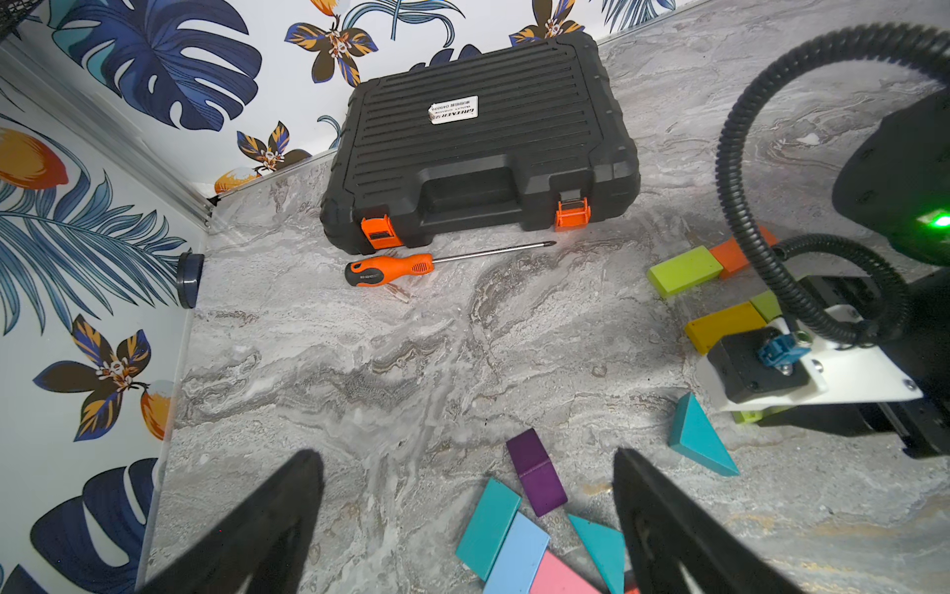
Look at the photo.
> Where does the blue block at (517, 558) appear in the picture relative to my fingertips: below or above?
below
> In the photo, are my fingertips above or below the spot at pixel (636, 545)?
above
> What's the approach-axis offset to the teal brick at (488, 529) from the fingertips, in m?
around 0.092 meters
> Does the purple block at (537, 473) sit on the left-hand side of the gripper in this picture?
nope
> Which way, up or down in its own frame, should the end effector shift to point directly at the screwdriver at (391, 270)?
down
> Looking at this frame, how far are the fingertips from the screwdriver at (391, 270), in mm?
around 328 millimeters
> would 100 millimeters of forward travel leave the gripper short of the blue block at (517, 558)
nope
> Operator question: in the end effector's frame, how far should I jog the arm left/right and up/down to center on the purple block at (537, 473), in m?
right 0.057 meters, down 0.165 meters
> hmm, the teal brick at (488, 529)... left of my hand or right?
right
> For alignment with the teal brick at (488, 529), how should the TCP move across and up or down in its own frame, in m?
right 0.016 meters, down 0.201 meters
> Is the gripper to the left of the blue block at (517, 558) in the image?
yep
